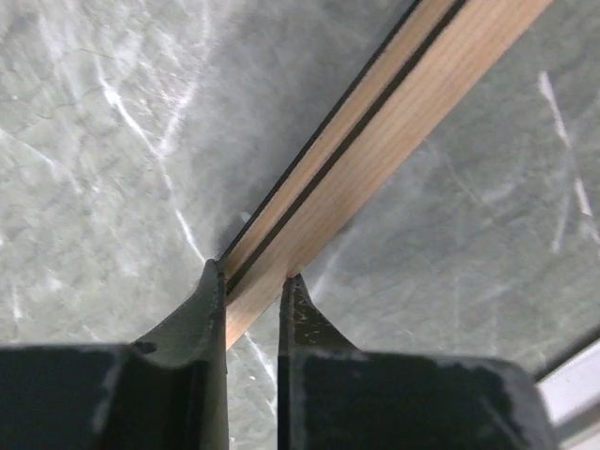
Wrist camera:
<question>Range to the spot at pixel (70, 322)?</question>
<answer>approximately 0.181 m</answer>
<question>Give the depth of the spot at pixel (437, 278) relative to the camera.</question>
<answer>approximately 0.160 m</answer>
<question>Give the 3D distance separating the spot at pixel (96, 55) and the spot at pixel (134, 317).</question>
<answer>approximately 0.111 m</answer>
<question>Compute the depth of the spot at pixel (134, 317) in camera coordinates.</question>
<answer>approximately 0.177 m</answer>
